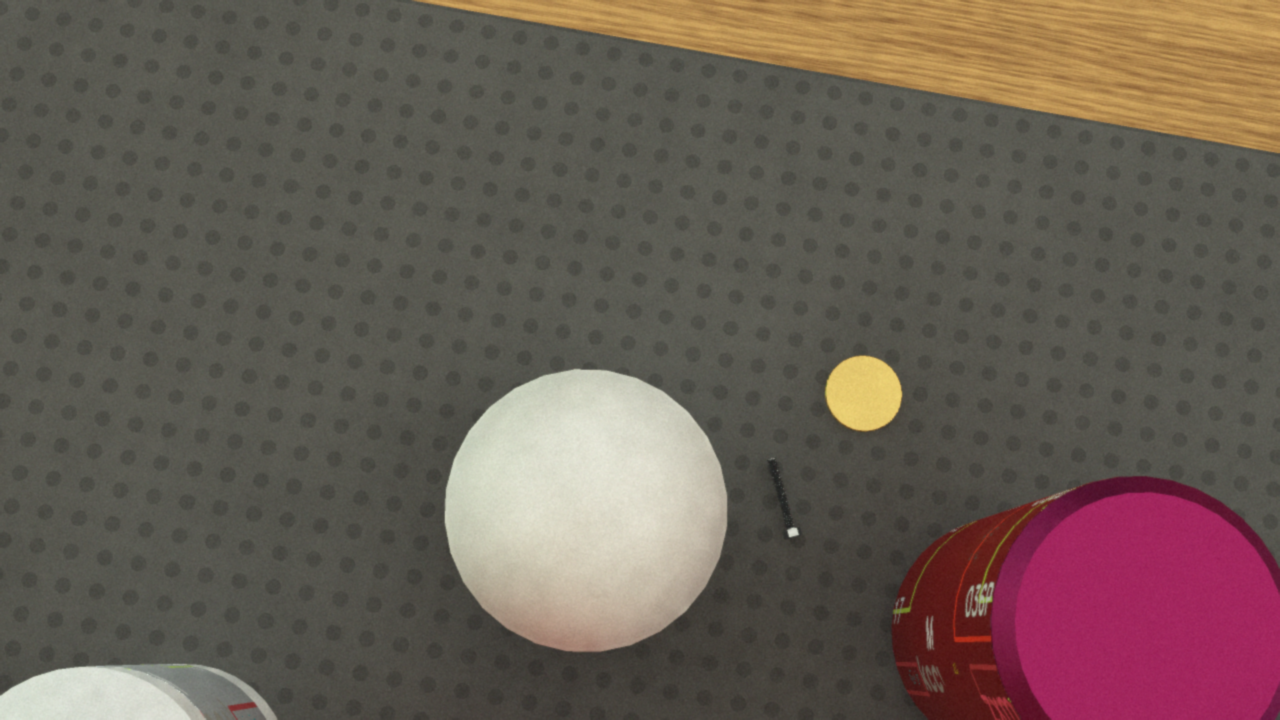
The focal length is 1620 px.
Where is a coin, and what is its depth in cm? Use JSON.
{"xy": [863, 393], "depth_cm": 47.1}
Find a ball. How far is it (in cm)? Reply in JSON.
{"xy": [586, 510], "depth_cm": 39.1}
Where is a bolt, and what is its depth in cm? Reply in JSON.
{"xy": [783, 502], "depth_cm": 46.4}
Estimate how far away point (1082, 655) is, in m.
0.341
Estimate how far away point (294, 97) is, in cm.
48.4
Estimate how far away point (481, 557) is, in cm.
40.2
